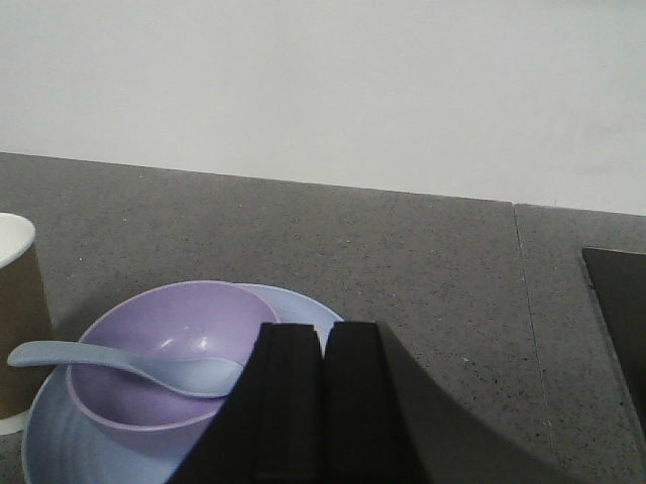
- the surface at (326,295) behind the surface at (577,406) (depth): 11 centimeters
- the surface at (580,28) behind the surface at (332,440) (depth): 45 centimeters
- the surface at (395,41) behind the surface at (193,332) (depth): 20 centimeters
- the surface at (613,119) observed depth: 56 centimeters
